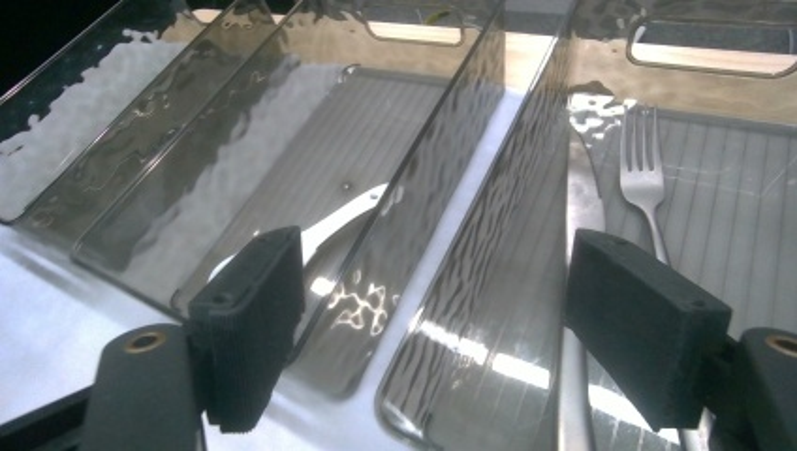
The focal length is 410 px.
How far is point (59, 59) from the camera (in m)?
0.36
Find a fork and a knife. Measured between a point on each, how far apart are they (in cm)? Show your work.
Fork: pixel (640, 171), depth ≈ 25.1 cm
Knife: pixel (585, 202), depth ≈ 23.6 cm
Gap across the image ≈ 4.6 cm
Depth gap = 25.1 - 23.6 = 1.5 cm
Total distance = √(gap across the image² + depth gap²) = √(4.6² + 1.5²) = 4.8 cm
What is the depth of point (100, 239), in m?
0.23
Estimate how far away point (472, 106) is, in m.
0.26
